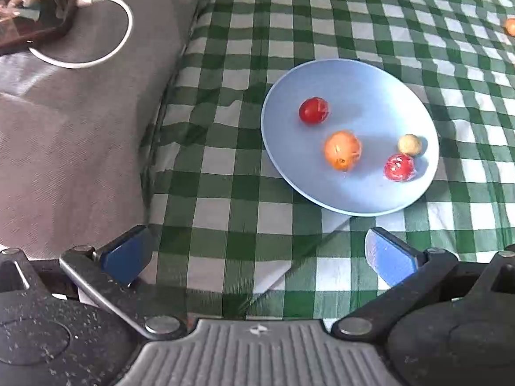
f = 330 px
- the red fruit @ x=315, y=109 depth: 338 mm
- closer to viewer the phone @ x=39, y=14 vs the light blue plate @ x=369, y=103: The phone
- estimated width of the red fruit @ x=315, y=109: 32 mm
